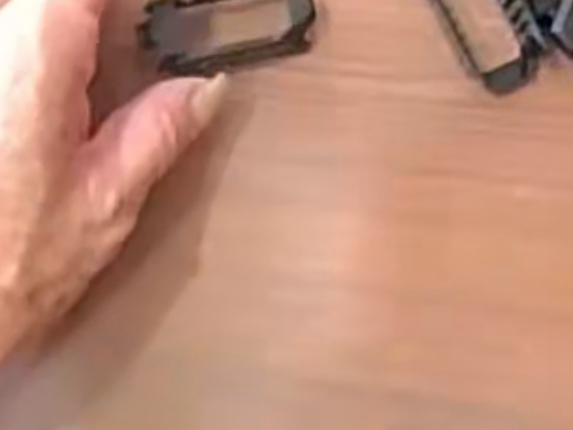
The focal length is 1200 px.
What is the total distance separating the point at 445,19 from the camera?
14.10 inches

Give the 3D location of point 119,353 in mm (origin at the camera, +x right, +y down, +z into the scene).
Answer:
(-48, 40, 345)

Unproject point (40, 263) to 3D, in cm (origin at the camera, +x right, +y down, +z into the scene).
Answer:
(-6.0, 1.2, 28.9)

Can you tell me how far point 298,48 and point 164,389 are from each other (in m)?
0.11

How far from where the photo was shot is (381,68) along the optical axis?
354mm

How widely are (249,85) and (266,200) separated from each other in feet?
0.12

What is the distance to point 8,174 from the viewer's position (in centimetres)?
28.3

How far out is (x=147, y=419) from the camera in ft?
1.12

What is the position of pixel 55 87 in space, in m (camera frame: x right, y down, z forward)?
(-0.056, -0.031, 0.288)

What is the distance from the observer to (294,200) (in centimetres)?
34.7

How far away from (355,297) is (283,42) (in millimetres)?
77

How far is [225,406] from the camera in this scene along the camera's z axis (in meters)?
0.34

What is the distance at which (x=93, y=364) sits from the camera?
345 mm

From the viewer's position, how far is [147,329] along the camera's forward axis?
0.35 meters

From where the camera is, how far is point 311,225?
34.5cm
